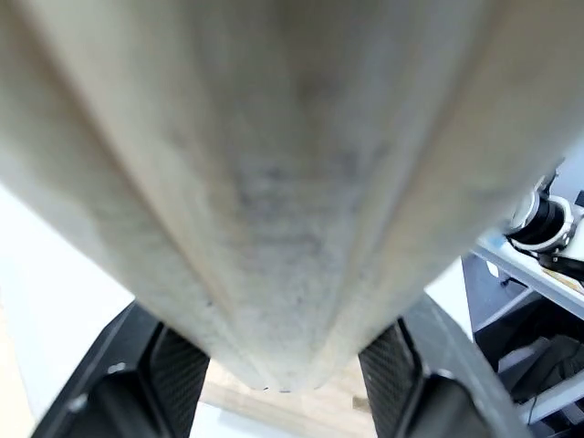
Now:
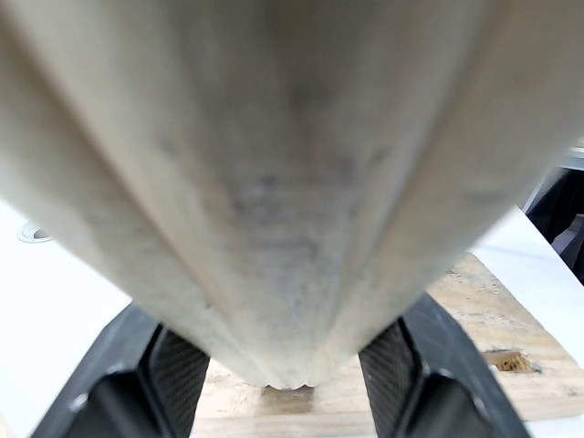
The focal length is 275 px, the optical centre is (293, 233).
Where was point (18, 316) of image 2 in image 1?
[38, 237]
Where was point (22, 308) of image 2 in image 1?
[42, 232]
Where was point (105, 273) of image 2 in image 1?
on the gripper
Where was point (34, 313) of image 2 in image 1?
[50, 239]
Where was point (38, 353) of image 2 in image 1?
[44, 272]
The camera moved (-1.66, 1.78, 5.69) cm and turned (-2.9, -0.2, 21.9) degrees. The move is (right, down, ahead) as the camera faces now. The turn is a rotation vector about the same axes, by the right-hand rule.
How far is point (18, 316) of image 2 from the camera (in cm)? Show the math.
Match in image 1: (38, 237)
Lens distortion: small
Corrected for the turn = (38, 237) rotated by (2.9, 0.2, -21.9) degrees = (59, 317)
Parallax in x = 59 - 18 = 41 px
Pixels from centre = 59 - 293 = -234 px
Depth = (focal length * move right - pixels from centre * move ahead) / parallax = (275 * (-1.66) - (-234) * 5.69) / 41 = (-456.5 - (-1331.46)) / 41 = 874.96 / 41 = 21.3 cm
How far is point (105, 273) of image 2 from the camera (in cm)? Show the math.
Match in image 1: it moves with the camera, so can't triangulate
Estimated depth ~ 4.8 cm
